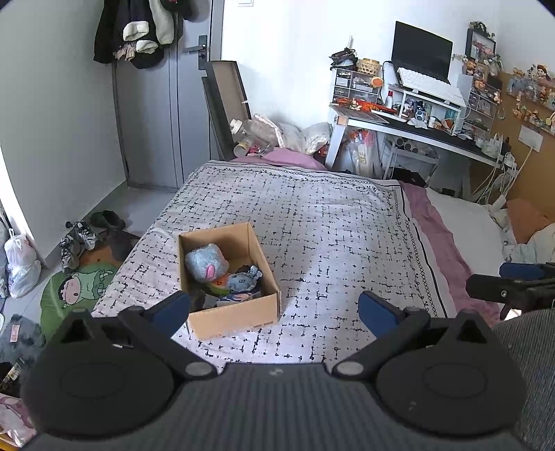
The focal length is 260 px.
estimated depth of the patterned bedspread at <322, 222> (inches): 27.5
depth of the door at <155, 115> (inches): 55.6
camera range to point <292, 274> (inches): 21.7
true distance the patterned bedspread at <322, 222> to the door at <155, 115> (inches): 53.2
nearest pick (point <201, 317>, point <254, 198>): point <201, 317>
